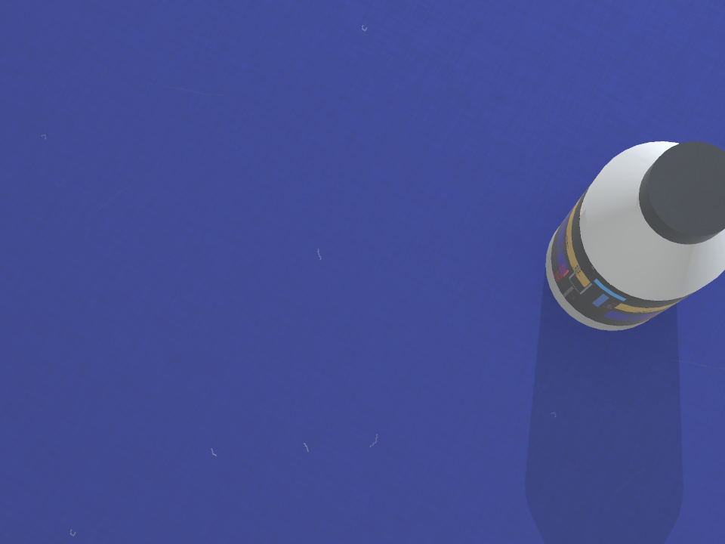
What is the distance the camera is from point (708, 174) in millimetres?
393

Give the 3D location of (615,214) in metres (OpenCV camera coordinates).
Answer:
(0.083, -0.019, 0.419)

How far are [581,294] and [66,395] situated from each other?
208mm

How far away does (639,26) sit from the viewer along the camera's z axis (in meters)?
0.542

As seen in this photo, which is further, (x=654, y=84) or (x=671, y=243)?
(x=654, y=84)

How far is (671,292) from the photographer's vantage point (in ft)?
1.400

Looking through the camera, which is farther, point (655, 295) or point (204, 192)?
point (204, 192)

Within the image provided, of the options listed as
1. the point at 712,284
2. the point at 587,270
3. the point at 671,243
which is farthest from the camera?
the point at 712,284

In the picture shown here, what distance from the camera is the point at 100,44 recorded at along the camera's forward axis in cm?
53.9

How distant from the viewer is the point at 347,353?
51.6cm

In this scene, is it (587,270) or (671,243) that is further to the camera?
(587,270)

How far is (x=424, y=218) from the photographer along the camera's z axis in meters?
0.527

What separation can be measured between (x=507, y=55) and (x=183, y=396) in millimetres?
196

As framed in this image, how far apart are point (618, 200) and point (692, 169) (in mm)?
31

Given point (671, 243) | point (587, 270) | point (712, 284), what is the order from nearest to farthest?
point (671, 243), point (587, 270), point (712, 284)

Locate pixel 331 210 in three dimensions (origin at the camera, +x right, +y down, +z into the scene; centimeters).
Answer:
(-1.3, -2.5, 52.7)

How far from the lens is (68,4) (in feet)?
1.777

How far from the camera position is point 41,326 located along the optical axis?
1.698 ft

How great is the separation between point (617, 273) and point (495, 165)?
11.7 cm

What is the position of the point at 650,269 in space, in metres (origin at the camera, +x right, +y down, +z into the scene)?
(0.095, -0.001, 0.419)

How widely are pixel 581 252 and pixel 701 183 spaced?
6.5cm

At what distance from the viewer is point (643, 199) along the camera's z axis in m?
0.399

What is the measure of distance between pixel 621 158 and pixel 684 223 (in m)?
0.049
